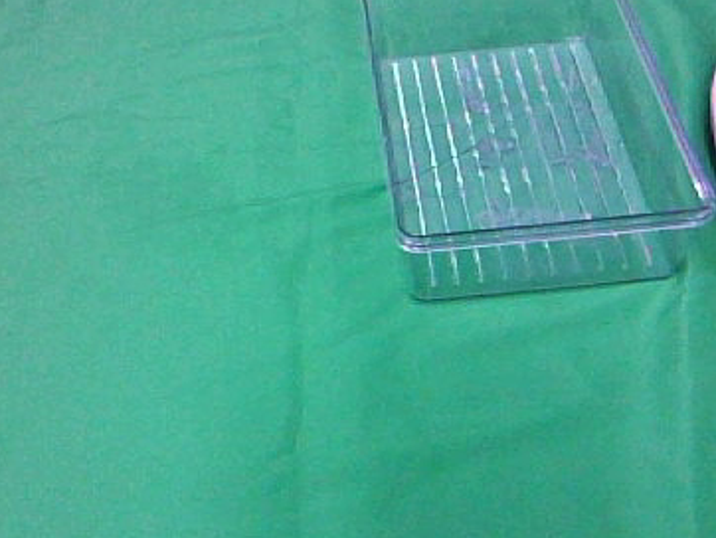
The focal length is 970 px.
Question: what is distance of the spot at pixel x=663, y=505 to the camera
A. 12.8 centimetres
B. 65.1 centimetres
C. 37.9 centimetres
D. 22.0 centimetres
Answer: C

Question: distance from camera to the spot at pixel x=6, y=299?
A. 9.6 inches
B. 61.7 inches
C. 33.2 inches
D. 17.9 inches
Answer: D

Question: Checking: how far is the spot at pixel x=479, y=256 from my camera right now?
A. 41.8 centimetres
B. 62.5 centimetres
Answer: A

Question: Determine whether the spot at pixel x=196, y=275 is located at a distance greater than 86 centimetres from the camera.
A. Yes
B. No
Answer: B

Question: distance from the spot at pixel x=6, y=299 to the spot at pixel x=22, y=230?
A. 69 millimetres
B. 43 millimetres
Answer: B

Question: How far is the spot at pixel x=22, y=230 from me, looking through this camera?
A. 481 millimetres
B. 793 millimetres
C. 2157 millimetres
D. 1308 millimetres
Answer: A

